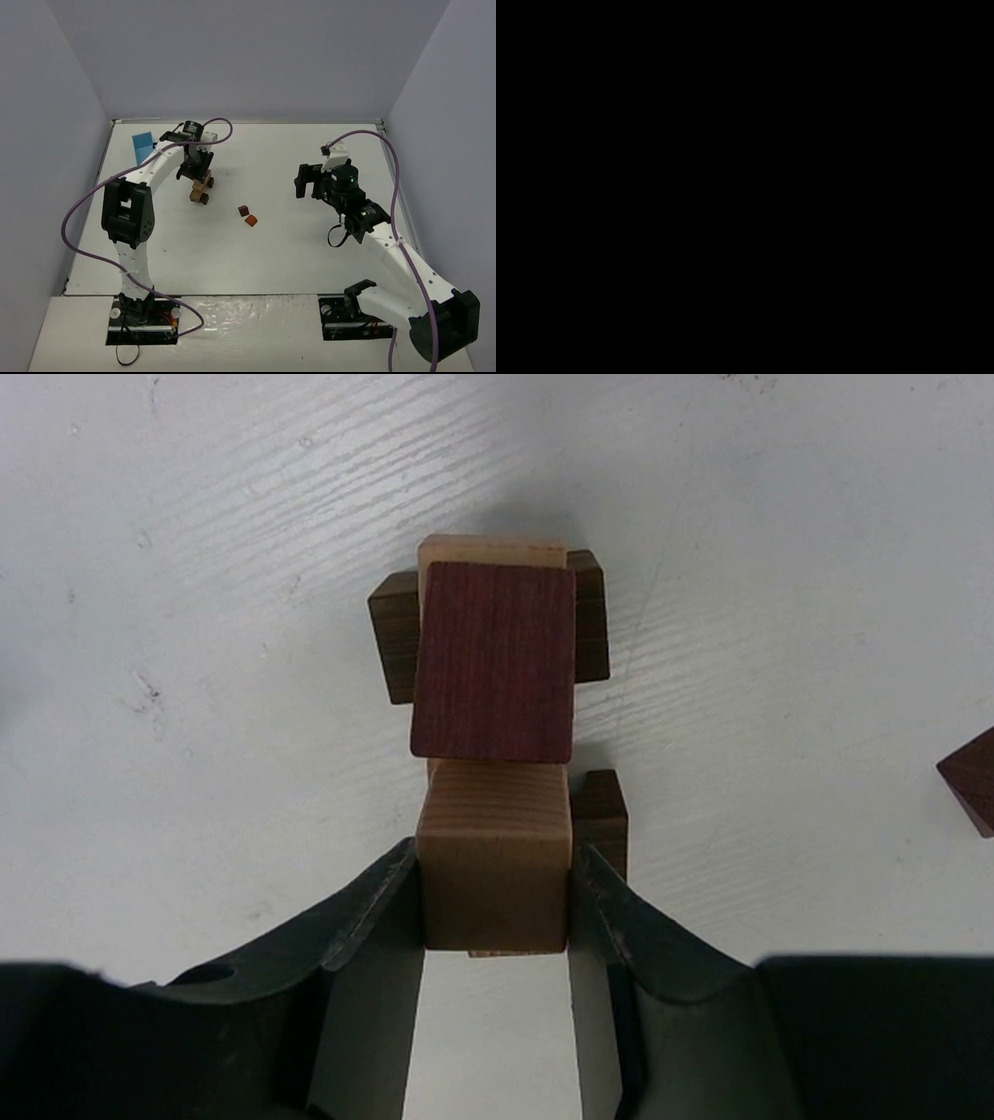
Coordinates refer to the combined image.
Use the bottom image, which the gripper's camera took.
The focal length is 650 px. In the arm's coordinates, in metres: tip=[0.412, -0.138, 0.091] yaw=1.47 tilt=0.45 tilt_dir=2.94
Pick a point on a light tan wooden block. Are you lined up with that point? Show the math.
Light tan wooden block: pixel (493, 892)
Spot straight below the gripper: (498, 854)
Offset right in the image: about -0.001 m
Offset up in the image: about 0.005 m, ignoring height (the point only appears below the landing spot because of the viewpoint)
Image right, in the arm's axes = (cos(yaw), sin(yaw)) = (cos(1.47), sin(1.47)) = (0.101, 0.995)
Image up, in the arm's axes = (-sin(yaw), cos(yaw)) = (-0.995, 0.101)
Move = offset right * image right + offset up * image up = -0.001 * (0.101, 0.995) + 0.005 * (-0.995, 0.101) = (-0.005, 0.000) m
Target = tip + move = (0.412, -0.138) + (-0.005, 0.000) = (0.407, -0.138) m
Length of the move = sqrt((-0.005)^2 + 0.000^2) = 0.005 m
Lined up (within 0.02 m)? 0.005 < 0.02, so yes
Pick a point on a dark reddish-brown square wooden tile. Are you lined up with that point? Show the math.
Dark reddish-brown square wooden tile: pixel (493, 682)
Spot straight below the gripper: (498, 854)
Offset right in the image: about 0.000 m
Offset up in the image: about 0.044 m
Image right, in the arm's axes = (cos(yaw), sin(yaw)) = (cos(1.47), sin(1.47)) = (0.101, 0.995)
Image up, in the arm's axes = (-sin(yaw), cos(yaw)) = (-0.995, 0.101)
Move = offset right * image right + offset up * image up = 0.000 * (0.101, 0.995) + 0.044 * (-0.995, 0.101) = (-0.044, 0.004) m
Target = tip + move = (0.412, -0.138) + (-0.044, 0.004) = (0.368, -0.134) m
Length of the move = sqrt((-0.044)^2 + 0.004^2) = 0.044 m
Lined up (within 0.02 m)? 0.044 >= 0.02, so no
